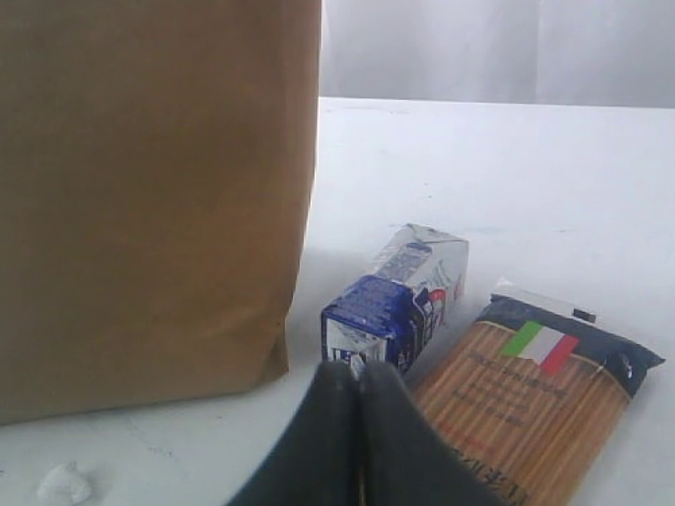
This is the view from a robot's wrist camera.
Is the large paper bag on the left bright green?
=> No, it's brown
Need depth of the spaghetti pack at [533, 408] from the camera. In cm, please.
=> The depth of the spaghetti pack at [533, 408] is 31.2cm.
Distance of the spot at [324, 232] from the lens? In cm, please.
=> From the lens, the spot at [324, 232] is about 50.5cm away.
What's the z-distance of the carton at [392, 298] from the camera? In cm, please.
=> Looking through the camera, the carton at [392, 298] is about 34.8cm away.
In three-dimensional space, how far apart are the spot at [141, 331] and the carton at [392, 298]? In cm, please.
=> The distance from the spot at [141, 331] to the carton at [392, 298] is 12.7cm.
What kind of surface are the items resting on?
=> A white, flat surface
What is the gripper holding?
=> Nothing
